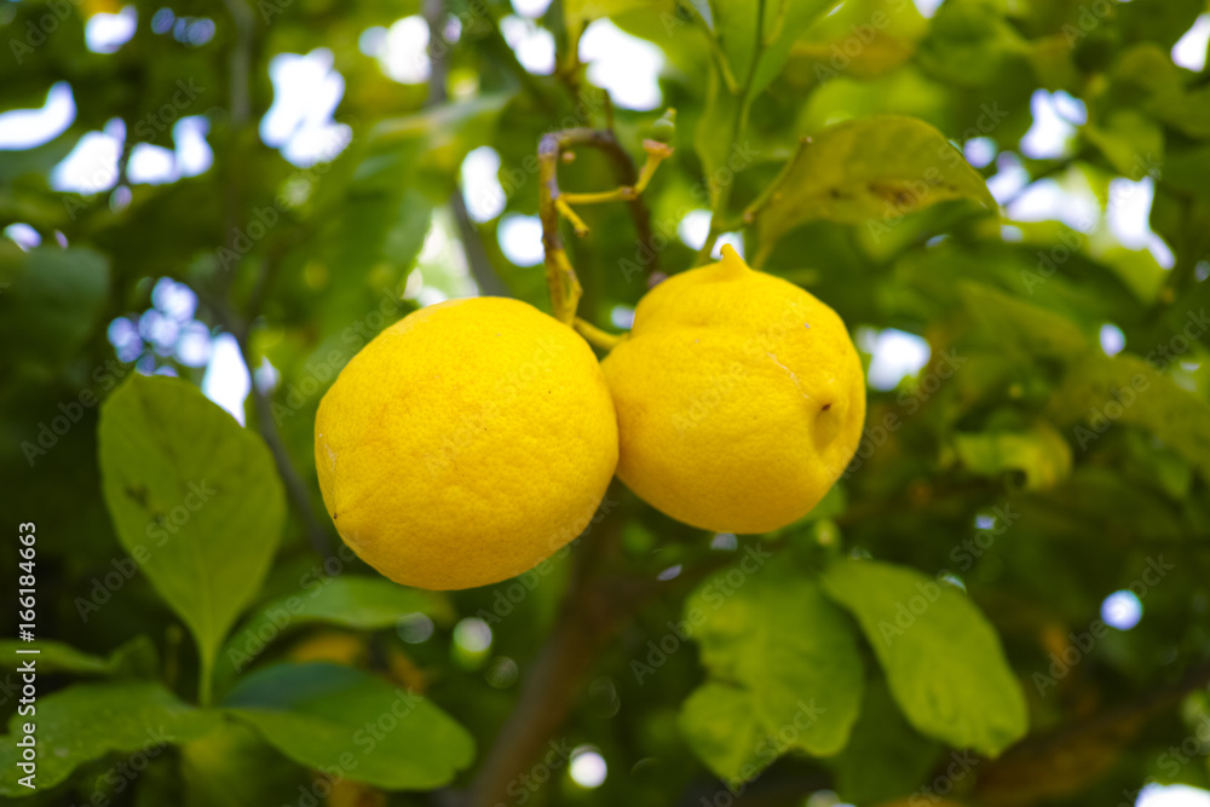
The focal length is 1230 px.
The ripe lemon near (465, 443) is at a depth of 27.3 cm.
Measured from the camera, the farther of point (421, 168) and the lemon stem near (564, 206) is point (421, 168).
The actual distance between the lemon stem near (564, 206) and the ripe lemon near (465, 443) is close to 6.8 cm.
The green leaf near (190, 501) lies at roughly 36.7 cm from the camera.
When point (214, 548) and point (811, 153) are compared by camera distance, the farther is point (214, 548).
